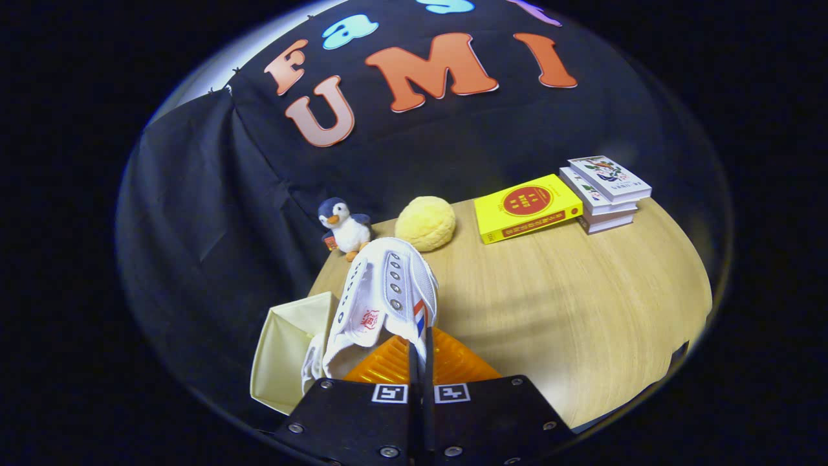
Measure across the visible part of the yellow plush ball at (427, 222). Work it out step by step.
Actual size: about 14.7 cm
Endpoints: (404, 208), (451, 237)
Apparent size = sqrt((451 - 404)^2 + (237 - 208)^2) = 55 px
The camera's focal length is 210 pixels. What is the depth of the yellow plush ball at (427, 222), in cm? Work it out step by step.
Depth = focal length * actual size / apparent size = 210 * 14.7 / 55 = 56.1 cm
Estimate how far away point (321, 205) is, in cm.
61.1
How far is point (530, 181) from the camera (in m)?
0.54
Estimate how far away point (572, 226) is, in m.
0.42
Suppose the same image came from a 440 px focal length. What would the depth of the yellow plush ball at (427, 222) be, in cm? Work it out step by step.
Depth = focal length * actual size / apparent size = 440 * 14.7 / 55 = 117.6 cm
